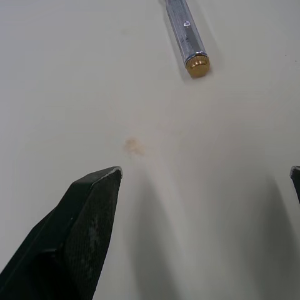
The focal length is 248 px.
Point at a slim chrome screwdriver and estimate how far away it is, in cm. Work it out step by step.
Pixel: (189, 34)
Endpoints: (176, 41), (198, 32)
Apparent size = √((198 − 176)² + (41 − 32)²) = 24 px
Actual size ≈ 1.5 cm
Depth = focal length × actual size / apparent size = 248 × 1.5 / 24 = 15.5 cm
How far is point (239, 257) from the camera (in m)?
0.112
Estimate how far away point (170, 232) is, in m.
0.122
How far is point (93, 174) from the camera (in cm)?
8.7
